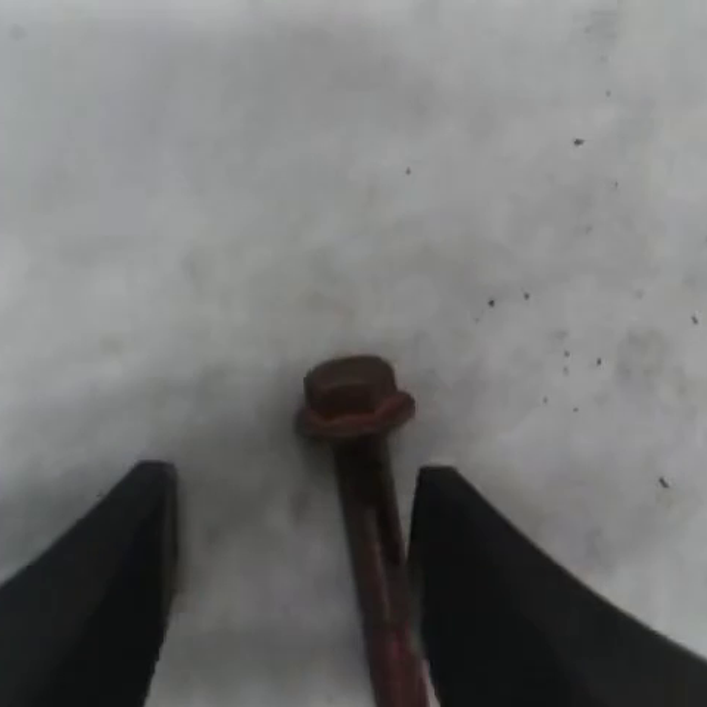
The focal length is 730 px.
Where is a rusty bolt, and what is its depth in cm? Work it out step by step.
Location: (379, 560)
Edges: (353, 357), (366, 663)
Apparent size = √((366 − 353)² + (663 − 357)²) = 306 px
Real size ≈ 5.9 cm
Depth = focal length × real size ÷ apparent size = 730 × 5.9 ÷ 306 = 14.1 cm
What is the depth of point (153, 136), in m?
0.122
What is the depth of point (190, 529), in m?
0.129
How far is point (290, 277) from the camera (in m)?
0.130
